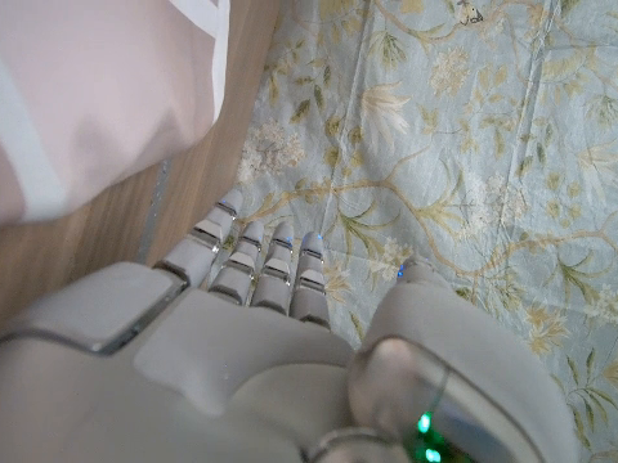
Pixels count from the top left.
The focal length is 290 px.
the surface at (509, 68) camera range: 56.5cm
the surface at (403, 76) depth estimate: 52.9cm
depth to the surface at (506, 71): 56.5cm
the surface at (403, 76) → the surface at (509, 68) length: 21.0cm
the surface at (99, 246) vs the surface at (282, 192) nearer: the surface at (99, 246)
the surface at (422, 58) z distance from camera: 53.7cm
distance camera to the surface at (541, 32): 57.3cm
